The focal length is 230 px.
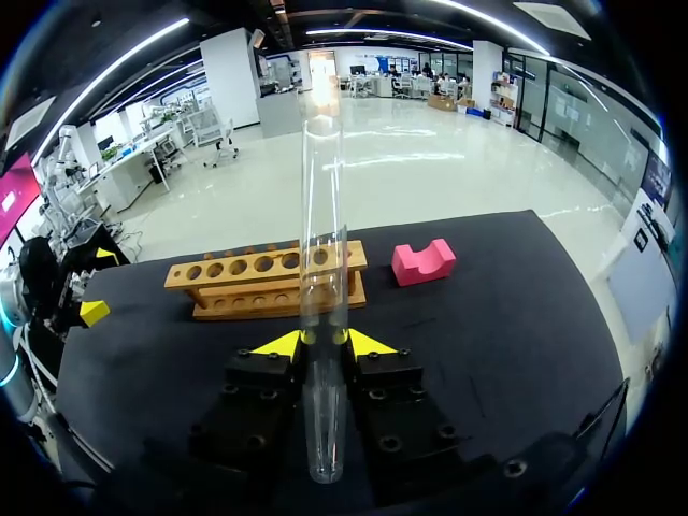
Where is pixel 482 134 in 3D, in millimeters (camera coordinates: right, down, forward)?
(2928, -2217, 3244)

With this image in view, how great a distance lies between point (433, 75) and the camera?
4443 mm

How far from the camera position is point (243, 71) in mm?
3300

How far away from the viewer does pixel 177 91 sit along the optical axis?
3.731 metres

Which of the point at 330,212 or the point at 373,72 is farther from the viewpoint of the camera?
the point at 373,72

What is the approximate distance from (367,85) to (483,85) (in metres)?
3.212

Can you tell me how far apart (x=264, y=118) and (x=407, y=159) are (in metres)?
2.378

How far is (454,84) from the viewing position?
4.137 m

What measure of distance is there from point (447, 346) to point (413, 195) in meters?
1.918

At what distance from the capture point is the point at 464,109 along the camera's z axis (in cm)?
418.8

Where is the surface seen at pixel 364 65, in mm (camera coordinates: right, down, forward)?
(974, -5207, 4777)

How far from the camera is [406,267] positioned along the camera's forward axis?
273 millimetres

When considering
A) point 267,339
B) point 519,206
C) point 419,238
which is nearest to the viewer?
point 267,339

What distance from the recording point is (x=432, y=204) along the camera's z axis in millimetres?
1819

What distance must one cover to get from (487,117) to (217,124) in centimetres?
591.1

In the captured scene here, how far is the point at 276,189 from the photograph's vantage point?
2.148 meters

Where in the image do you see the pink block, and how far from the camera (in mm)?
(423, 260), 294 mm

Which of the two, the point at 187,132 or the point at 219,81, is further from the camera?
the point at 187,132
